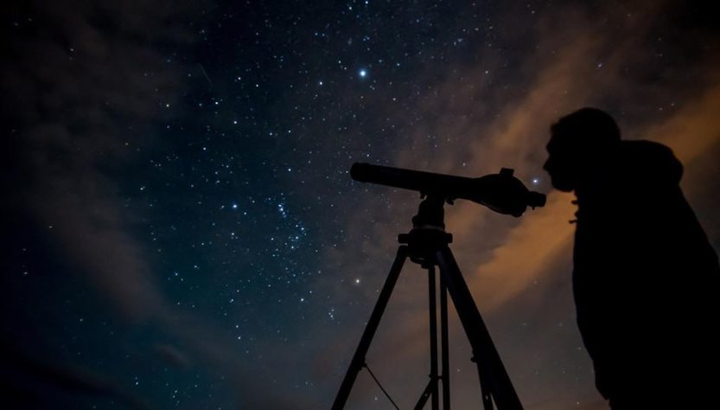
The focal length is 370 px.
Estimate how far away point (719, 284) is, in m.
0.933
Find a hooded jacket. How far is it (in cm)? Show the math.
Pixel: (643, 273)
Endpoints: (630, 141), (656, 387)
Size in the image = sqrt((656 - 630)**2 + (387 - 141)**2) = 247 px
True size ~ 67.0 cm
Distance = focal length * true size / size in the image = 370 * 67.0 / 247 = 100.4 cm
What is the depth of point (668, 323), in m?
0.911
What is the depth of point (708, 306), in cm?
91.2
